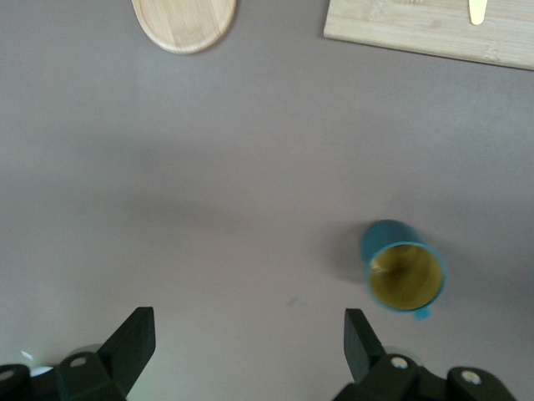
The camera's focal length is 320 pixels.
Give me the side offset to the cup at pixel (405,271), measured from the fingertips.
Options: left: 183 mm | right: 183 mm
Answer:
right: 183 mm
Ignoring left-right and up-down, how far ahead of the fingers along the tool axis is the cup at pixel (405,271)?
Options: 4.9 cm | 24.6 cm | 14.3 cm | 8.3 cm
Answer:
24.6 cm
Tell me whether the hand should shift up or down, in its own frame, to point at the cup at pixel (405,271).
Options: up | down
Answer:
down
